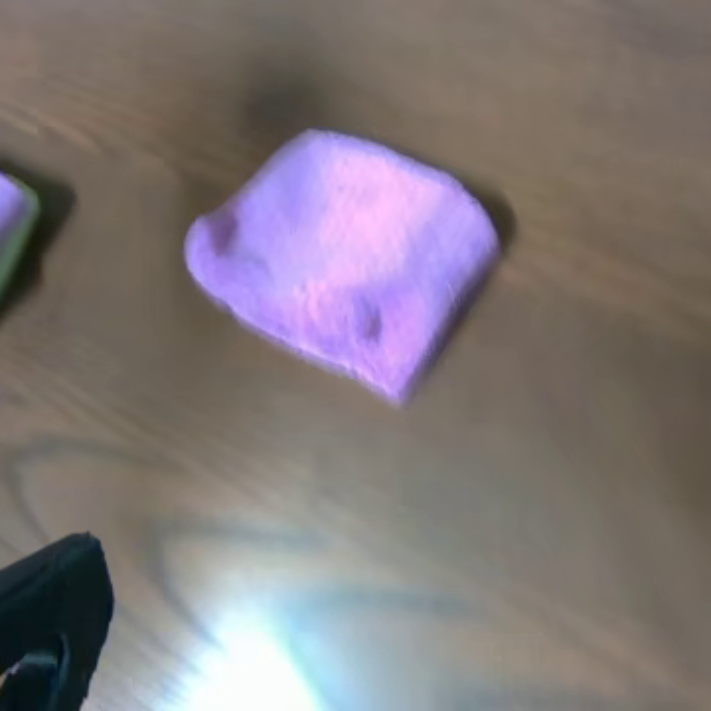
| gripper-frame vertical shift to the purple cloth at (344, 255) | 0.027 metres down. |
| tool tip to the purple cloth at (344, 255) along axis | 0.271 metres. |
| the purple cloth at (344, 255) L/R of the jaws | Left. |
